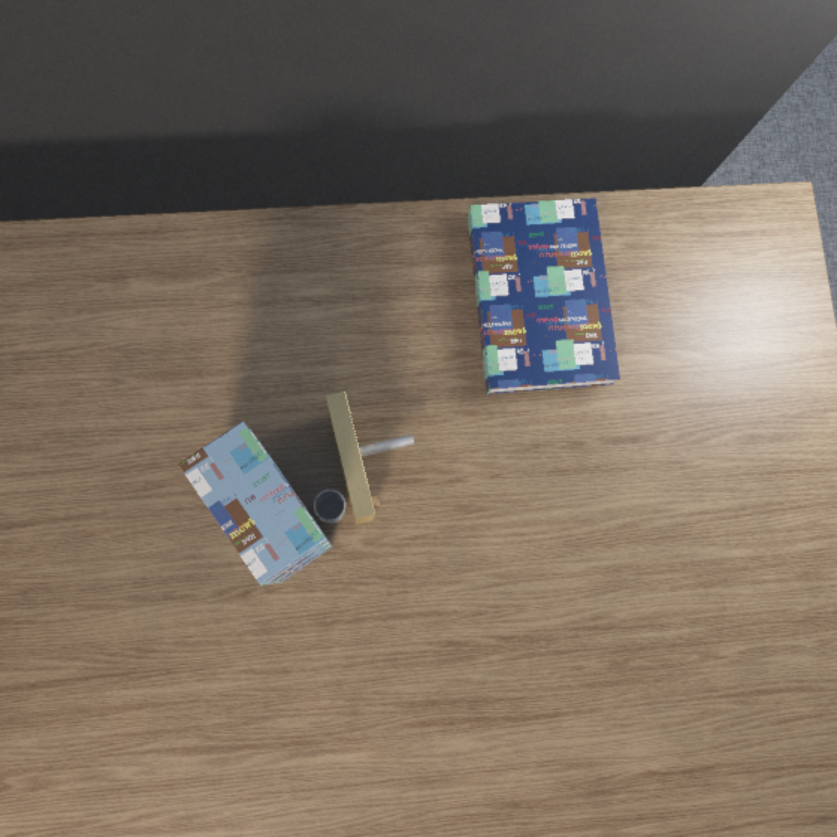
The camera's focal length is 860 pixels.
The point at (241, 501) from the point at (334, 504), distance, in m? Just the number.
0.23
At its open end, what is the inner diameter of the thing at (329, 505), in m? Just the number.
0.03
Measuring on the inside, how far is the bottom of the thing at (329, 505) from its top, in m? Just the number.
0.06
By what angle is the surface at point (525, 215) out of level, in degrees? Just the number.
0
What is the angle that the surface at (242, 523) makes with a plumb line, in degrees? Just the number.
90
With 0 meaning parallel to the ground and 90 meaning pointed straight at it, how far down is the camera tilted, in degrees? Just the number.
79
